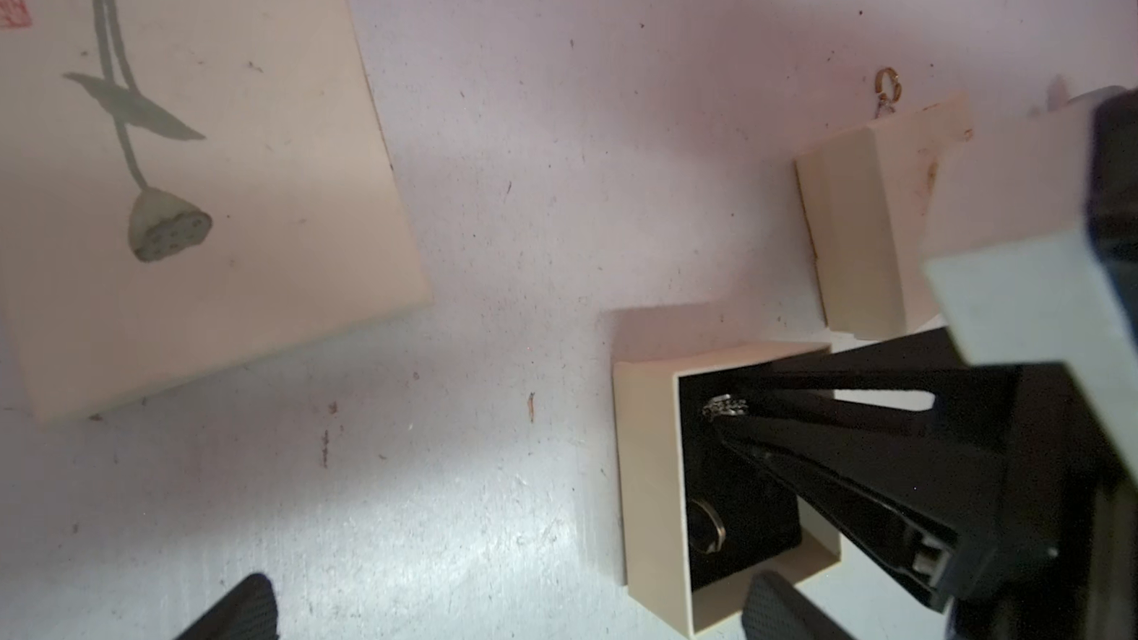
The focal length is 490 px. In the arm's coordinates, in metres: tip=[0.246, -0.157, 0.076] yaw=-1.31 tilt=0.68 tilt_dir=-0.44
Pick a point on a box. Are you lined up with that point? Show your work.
Box: at (667, 442)
Spot straight below the gripper: (415, 507)
Gap right in the picture: about 0.081 m
Gap up in the picture: about 0.016 m
Picture right, in the arm's axes = (cos(yaw), sin(yaw)) = (cos(-1.31), sin(-1.31)) = (0.258, -0.966)
Picture up, in the arm's axes = (-sin(yaw), cos(yaw)) = (0.966, 0.258)
Move = gap right * picture right + gap up * picture up = 0.081 * (0.258, -0.966) + 0.016 * (0.966, 0.258) = (0.036, -0.074) m
Target = tip + move = (0.246, -0.157) + (0.036, -0.074) = (0.282, -0.231) m
Length of the move = sqrt(0.036^2 + (-0.074)^2) = 0.082 m
Lined up (within 0.02 m)? 0.082 >= 0.02, so no
